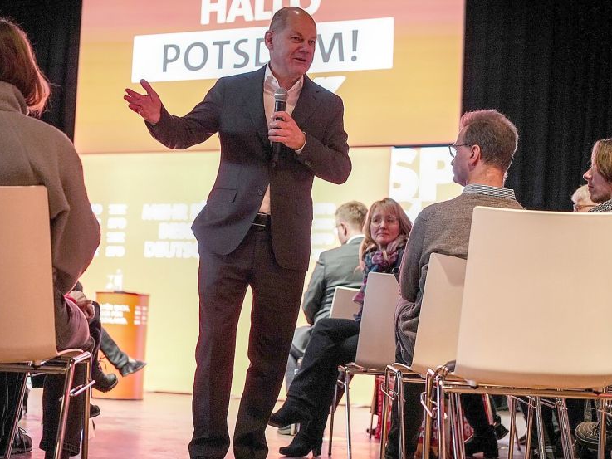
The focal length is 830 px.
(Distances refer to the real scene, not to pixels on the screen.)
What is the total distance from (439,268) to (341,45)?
4.84m

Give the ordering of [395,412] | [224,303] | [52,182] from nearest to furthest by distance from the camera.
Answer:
[52,182] → [224,303] → [395,412]

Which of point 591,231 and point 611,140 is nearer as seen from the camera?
point 591,231

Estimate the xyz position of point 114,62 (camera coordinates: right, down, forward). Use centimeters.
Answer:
(-180, -157, 780)

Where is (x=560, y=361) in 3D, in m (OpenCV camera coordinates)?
(0.63, 0.33, 2.09)

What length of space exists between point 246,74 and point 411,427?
152 centimetres

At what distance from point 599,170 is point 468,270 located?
131 cm

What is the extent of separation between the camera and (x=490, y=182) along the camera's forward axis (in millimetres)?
2709

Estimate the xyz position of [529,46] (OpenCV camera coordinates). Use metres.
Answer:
(1.78, -1.46, 6.70)

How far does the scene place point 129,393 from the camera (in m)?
6.76

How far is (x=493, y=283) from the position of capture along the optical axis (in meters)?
2.10

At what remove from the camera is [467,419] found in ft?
13.8

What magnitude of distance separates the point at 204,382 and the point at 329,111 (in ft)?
3.45

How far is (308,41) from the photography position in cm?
291

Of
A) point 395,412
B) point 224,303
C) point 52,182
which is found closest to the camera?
point 52,182

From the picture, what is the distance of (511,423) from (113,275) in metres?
5.39

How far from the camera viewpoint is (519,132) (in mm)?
6665

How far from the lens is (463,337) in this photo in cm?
212

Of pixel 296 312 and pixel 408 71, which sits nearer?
pixel 296 312

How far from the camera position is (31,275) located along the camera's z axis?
1.87m

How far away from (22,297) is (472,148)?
1518mm

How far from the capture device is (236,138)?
2.89 m
